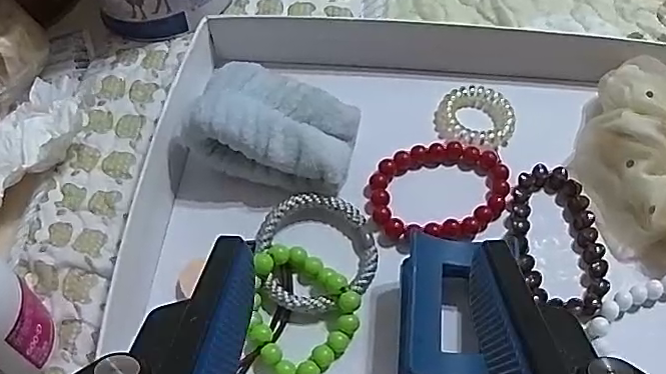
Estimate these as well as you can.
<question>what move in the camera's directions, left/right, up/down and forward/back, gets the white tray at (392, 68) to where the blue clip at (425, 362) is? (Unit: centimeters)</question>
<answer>right: 0.6 centimetres, down: 12.1 centimetres, back: 13.6 centimetres</answer>
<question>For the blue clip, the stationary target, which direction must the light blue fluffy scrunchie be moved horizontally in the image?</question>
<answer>right</answer>
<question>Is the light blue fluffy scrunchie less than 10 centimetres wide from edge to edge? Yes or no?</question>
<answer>yes</answer>
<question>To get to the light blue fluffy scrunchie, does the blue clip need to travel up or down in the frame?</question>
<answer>up</answer>
